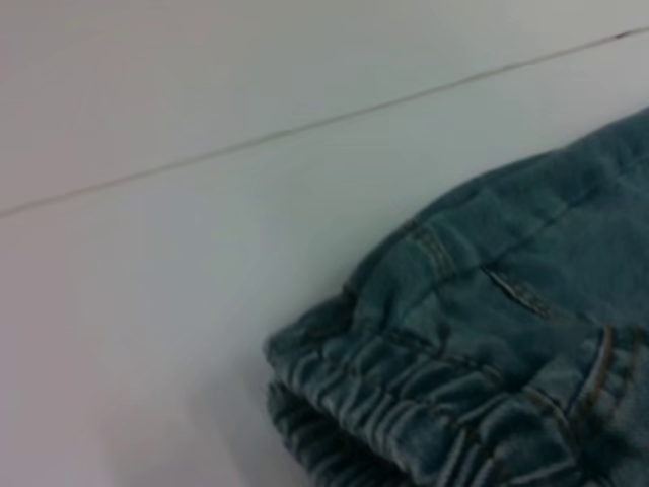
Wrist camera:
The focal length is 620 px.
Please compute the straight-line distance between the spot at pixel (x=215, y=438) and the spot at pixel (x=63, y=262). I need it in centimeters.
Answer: 11.5 cm.
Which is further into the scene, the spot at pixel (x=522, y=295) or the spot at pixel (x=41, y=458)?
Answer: The spot at pixel (x=522, y=295).
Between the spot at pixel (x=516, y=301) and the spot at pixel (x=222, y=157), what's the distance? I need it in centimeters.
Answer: 17.2 cm.
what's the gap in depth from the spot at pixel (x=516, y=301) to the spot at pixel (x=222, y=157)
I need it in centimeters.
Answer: 7.1 cm.
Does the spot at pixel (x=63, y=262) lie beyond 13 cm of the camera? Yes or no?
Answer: Yes.
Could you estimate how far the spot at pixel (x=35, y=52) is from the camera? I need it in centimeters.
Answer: 40.6 cm.
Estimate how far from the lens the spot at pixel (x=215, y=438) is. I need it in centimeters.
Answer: 23.0 cm.
